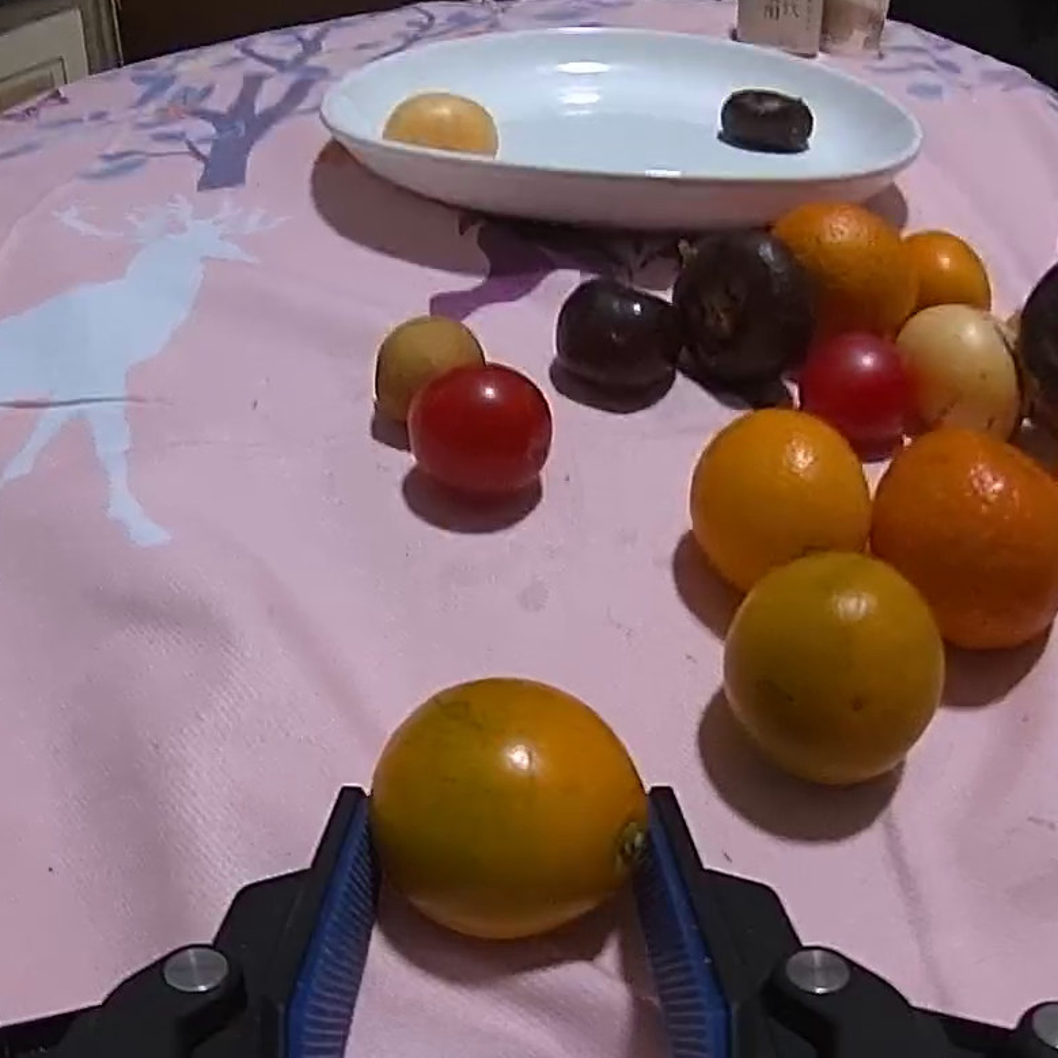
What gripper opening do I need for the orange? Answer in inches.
1.4
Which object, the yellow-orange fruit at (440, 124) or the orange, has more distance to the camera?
yellow-orange fruit
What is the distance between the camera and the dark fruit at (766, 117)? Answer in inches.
12.3
